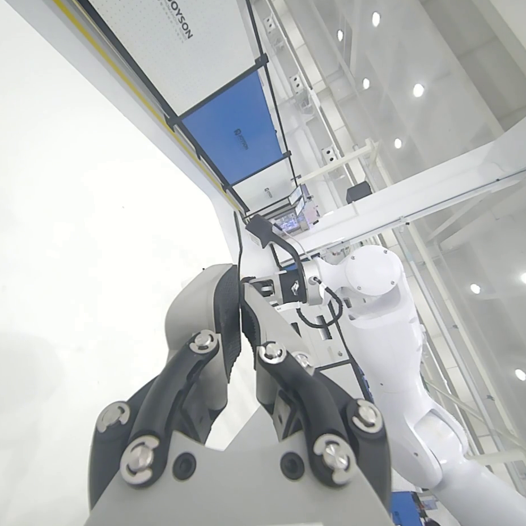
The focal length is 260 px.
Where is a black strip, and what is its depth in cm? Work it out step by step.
Pixel: (261, 60)
Edges: (179, 121), (267, 57)
Apparent size = √((267 − 179)² + (121 − 57)²) = 109 px
Physical size ≈ 89.0 cm
Distance from the camera = focal length × physical size / apparent size = 260 × 89.0 / 109 = 212.3 cm
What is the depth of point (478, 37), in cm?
230.1
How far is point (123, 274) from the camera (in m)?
0.316
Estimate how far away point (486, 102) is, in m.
2.496
